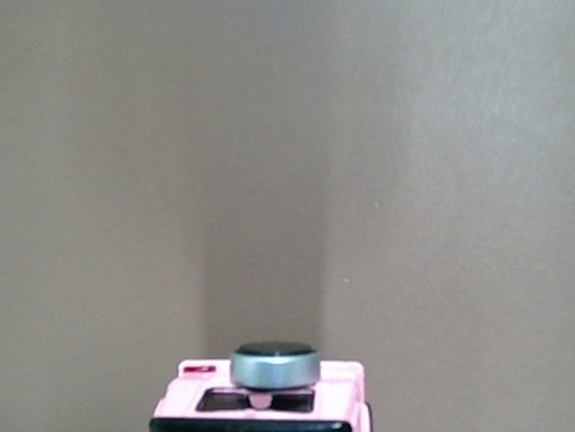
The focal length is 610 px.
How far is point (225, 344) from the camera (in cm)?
26.6
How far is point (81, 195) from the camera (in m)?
0.27
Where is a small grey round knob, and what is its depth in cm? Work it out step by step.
Pixel: (267, 366)
Edges: (231, 366), (319, 366)
Apparent size = 319 - 231 = 88 px
Physical size: about 2.2 cm
Depth = focal length * physical size / apparent size = 610 * 2.2 / 88 = 15.2 cm
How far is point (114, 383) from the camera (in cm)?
27.2
